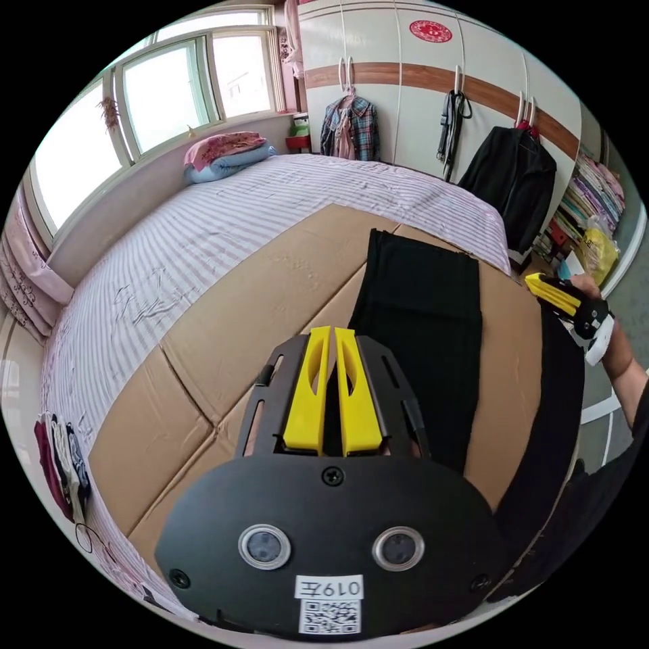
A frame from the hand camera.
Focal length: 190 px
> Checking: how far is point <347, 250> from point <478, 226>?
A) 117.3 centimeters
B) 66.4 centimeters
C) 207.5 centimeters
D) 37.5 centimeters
B
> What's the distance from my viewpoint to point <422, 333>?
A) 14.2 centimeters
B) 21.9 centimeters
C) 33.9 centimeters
C
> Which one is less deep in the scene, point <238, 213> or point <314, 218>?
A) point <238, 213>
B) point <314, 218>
B
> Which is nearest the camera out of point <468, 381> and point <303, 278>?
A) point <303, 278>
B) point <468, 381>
B
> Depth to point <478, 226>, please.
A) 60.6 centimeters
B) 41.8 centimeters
A
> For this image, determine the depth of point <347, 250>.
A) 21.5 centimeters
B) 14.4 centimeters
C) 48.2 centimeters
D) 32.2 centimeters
C
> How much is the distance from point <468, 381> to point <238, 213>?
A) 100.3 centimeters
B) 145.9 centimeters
A
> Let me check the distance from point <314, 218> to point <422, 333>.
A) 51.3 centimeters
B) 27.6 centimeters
A
